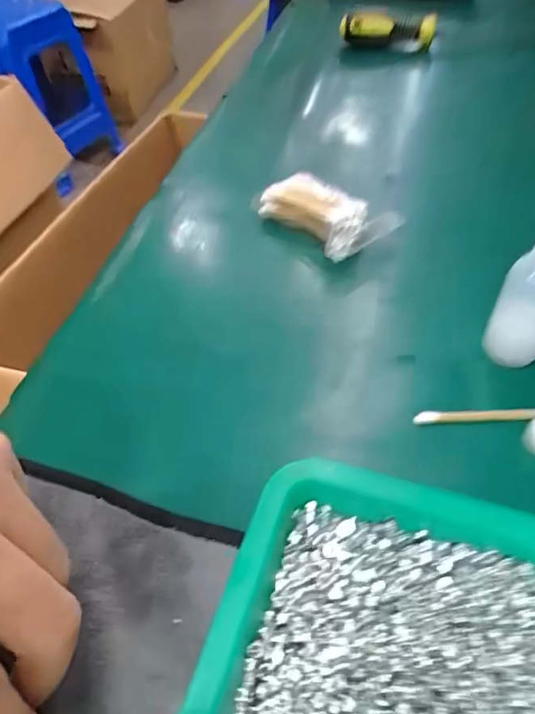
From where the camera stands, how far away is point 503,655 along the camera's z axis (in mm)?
180

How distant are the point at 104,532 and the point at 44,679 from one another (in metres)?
0.071

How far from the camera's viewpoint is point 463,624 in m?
0.186

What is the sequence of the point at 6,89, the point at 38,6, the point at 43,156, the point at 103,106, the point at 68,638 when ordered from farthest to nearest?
1. the point at 103,106
2. the point at 38,6
3. the point at 43,156
4. the point at 6,89
5. the point at 68,638

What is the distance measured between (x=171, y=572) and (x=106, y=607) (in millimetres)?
28

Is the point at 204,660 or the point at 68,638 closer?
the point at 68,638

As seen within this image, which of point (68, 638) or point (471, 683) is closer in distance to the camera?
point (68, 638)

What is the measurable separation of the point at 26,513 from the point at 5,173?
128.8 cm

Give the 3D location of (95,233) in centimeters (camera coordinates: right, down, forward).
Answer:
(-46.3, -33.2, 135.9)

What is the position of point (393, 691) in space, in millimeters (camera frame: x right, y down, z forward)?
(44, 116, 175)

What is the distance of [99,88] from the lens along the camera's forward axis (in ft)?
4.951

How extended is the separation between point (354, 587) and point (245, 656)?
47 mm

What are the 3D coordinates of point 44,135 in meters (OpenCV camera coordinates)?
(-0.489, -0.486, 1.105)

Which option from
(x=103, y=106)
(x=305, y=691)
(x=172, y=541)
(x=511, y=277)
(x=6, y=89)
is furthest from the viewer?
(x=103, y=106)

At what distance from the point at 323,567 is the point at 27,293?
4.989 ft

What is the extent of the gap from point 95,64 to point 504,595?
74.27 inches

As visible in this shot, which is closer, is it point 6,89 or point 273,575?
point 273,575

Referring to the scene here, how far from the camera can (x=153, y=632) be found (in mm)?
199

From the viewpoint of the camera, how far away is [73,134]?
5.667 ft

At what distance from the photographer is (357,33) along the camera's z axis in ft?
1.861

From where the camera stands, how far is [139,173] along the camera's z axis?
1165mm

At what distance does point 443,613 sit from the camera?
188 millimetres

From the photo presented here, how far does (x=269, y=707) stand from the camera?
173mm
